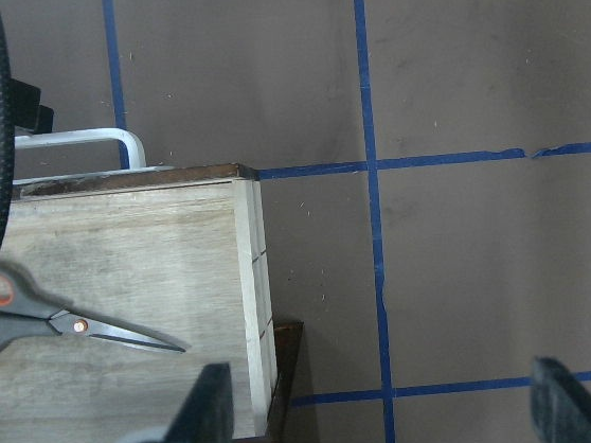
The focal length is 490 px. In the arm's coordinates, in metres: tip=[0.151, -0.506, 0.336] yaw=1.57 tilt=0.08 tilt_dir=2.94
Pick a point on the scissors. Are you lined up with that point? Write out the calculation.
Scissors: pixel (29, 314)
Spot straight below the gripper: (351, 241)
Gap right in the image ≈ -0.245 m
Gap up in the image ≈ -0.033 m
Image right, in the arm's axes = (cos(yaw), sin(yaw)) = (cos(1.57), sin(1.57)) = (0.001, 1.000)
Image up, in the arm's axes = (-sin(yaw), cos(yaw)) = (-1.000, 0.001)
Move = gap right × image right + gap up × image up = -0.245 × (0.001, 1.000) + (-0.033) × (-1.000, 0.001) = (0.033, -0.245) m
Goal = tip + move = (0.151, -0.506) + (0.033, -0.245) = (0.184, -0.751) m
Distance to move = √(0.033² + (-0.245)²) = 0.247 m
Lined up (within 0.02 m)? 0.247 ≥ 0.02, so no
